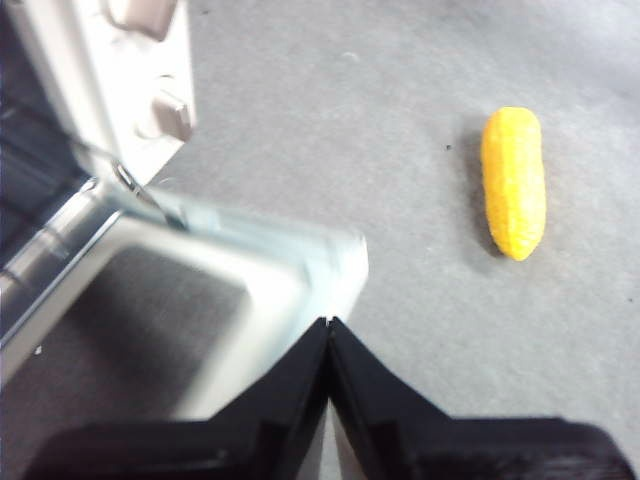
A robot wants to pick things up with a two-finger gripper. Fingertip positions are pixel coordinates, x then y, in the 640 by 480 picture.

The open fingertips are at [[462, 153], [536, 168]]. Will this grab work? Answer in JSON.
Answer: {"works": true}

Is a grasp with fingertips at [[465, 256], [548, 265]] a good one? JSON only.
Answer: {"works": false, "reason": "slips"}

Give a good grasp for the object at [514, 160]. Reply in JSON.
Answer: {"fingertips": [[455, 170], [547, 189]]}

